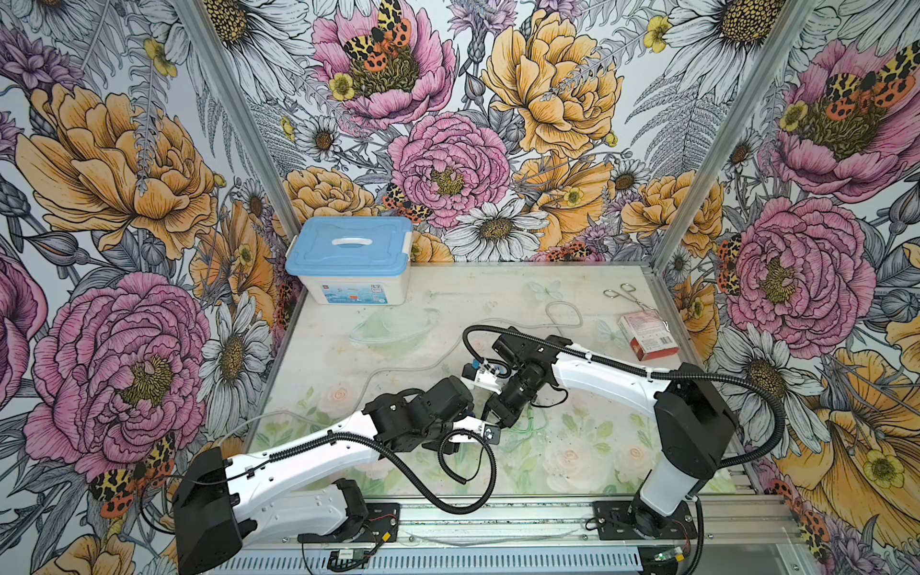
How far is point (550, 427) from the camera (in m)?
0.894
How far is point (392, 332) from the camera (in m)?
1.065
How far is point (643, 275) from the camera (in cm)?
122.3
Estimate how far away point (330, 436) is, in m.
0.481
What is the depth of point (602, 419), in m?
0.907
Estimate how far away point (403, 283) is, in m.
1.046
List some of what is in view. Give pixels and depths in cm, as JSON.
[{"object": "blue lid storage box", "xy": [336, 272], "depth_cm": 99.0}, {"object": "metal surgical scissors", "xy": [628, 289], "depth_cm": 117.1}, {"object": "red white medicine box", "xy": [649, 338], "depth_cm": 100.2}]
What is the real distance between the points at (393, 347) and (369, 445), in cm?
54.5
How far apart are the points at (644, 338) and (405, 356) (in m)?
0.666
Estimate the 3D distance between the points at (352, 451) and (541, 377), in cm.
32.6
